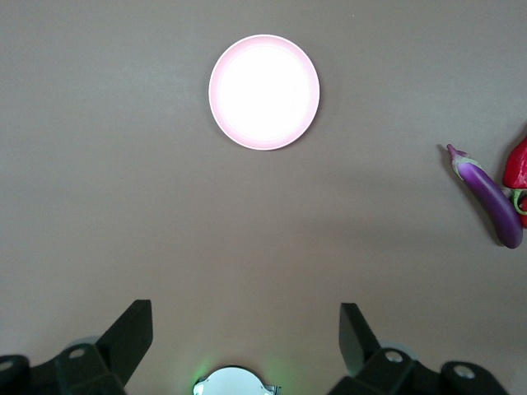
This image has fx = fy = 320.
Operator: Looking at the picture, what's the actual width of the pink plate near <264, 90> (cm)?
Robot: Around 19.7 centimeters, I'd say.
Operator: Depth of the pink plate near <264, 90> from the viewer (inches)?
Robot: Somewhere near 23.0 inches.
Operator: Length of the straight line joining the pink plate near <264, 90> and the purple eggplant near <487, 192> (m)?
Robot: My estimate is 0.452 meters.
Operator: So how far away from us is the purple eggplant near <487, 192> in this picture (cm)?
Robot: The depth is 58.2 centimeters.
